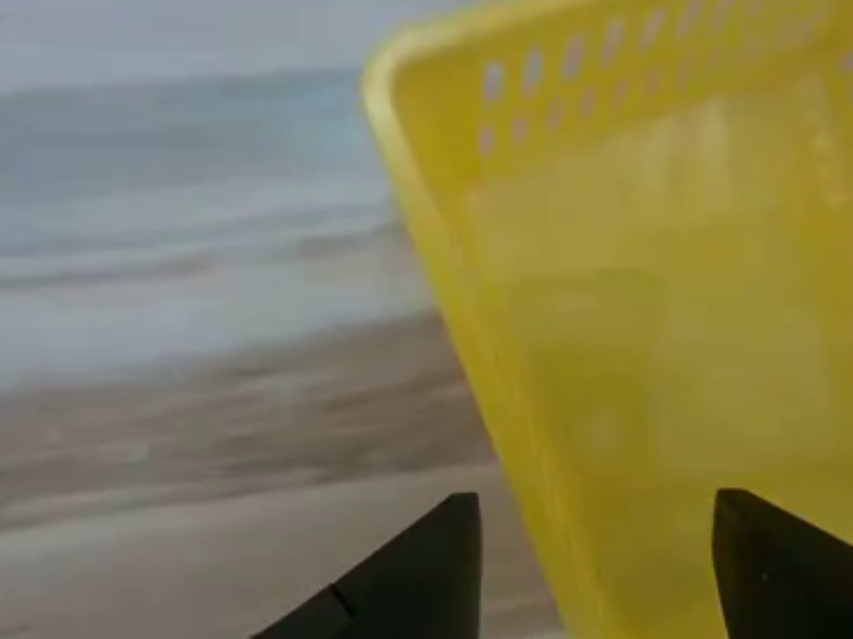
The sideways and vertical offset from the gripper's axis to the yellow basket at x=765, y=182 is 44 millimeters right and 43 millimeters up.
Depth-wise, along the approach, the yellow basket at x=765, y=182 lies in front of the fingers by 83 millimeters.
